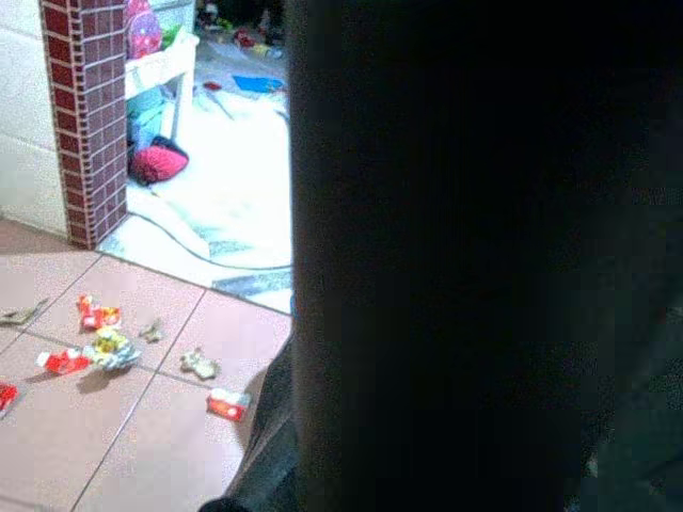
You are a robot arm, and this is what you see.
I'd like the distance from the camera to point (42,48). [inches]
The depth is 31.7 inches.
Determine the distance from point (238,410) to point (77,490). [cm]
28.9 centimetres or so.
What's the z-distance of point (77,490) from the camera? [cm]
70.3 centimetres.
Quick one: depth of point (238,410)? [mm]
It's roughly 882 millimetres from the lens.
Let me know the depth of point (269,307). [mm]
It's 1127 millimetres away.
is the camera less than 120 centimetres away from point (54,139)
yes
